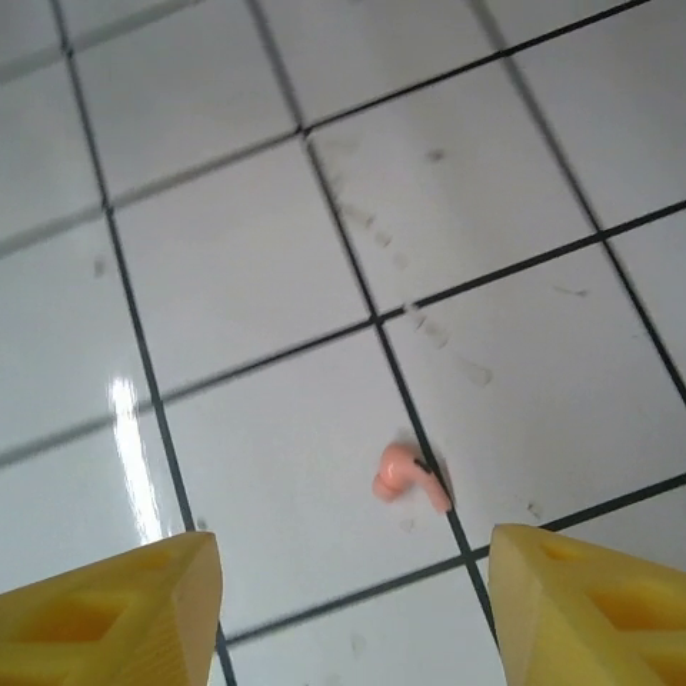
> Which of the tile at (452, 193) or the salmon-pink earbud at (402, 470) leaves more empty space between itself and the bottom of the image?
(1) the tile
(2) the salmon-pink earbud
1
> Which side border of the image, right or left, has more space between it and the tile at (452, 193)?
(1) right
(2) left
2
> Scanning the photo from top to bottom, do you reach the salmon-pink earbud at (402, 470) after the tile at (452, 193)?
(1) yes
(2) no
1
